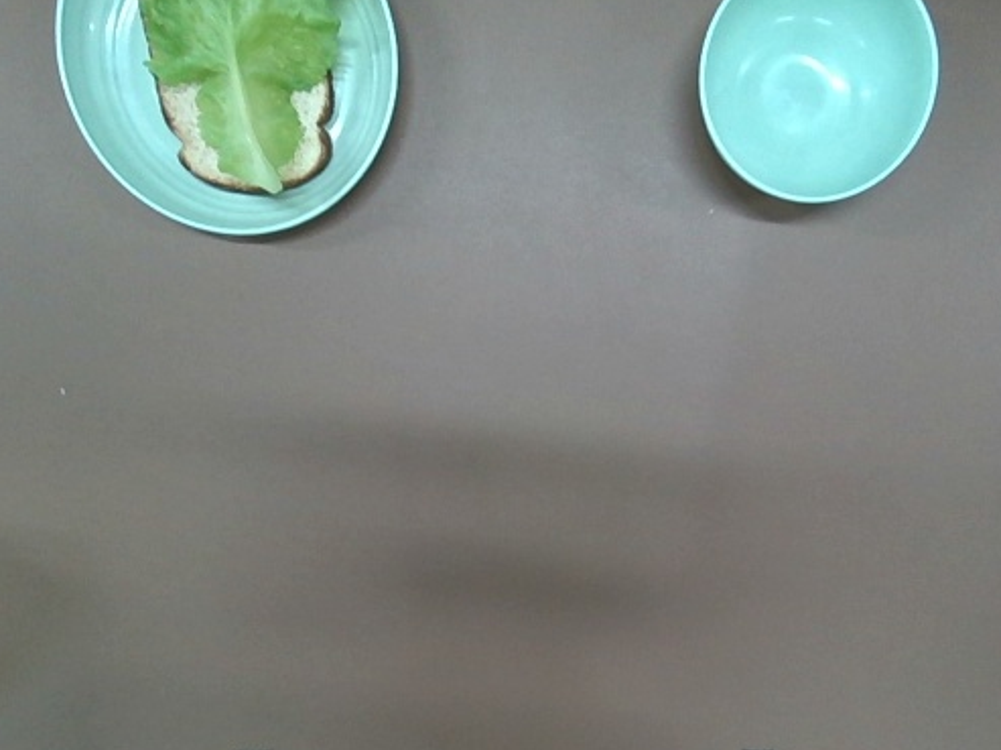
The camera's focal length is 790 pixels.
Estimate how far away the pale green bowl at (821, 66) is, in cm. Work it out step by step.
Real size ≈ 13.1 cm
Edge pixels: (701, 89), (935, 89)
Apparent size = 935 − 701 = 234 px
Distance from the camera = focal length × real size ÷ apparent size = 790 × 13.1 ÷ 234 = 44.2 cm
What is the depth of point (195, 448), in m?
0.529
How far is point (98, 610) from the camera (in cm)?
55.4
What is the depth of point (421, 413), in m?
0.524
